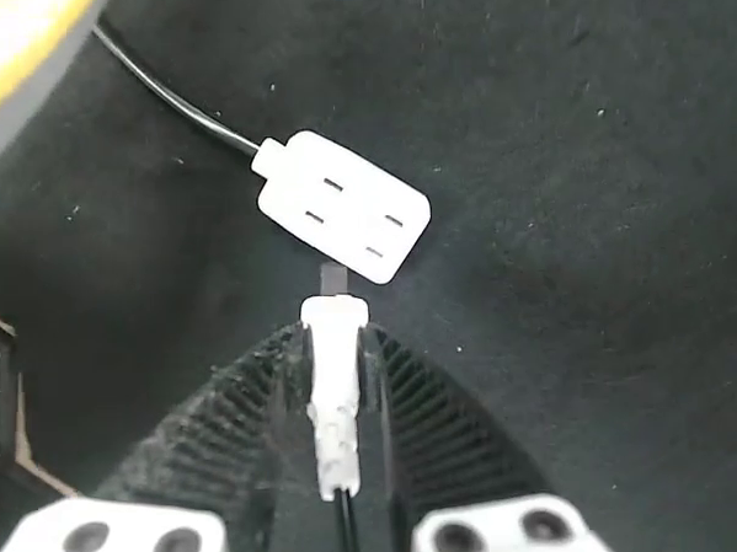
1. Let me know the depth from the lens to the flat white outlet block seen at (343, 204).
Approx. 173mm
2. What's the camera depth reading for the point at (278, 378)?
Approx. 110mm
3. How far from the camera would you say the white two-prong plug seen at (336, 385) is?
Approx. 125mm
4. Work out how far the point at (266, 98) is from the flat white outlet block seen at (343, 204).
Approx. 43mm
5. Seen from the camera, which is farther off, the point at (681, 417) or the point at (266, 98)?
The point at (681, 417)
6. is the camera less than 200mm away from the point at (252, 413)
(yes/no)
Yes
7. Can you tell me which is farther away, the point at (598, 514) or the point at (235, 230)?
The point at (598, 514)
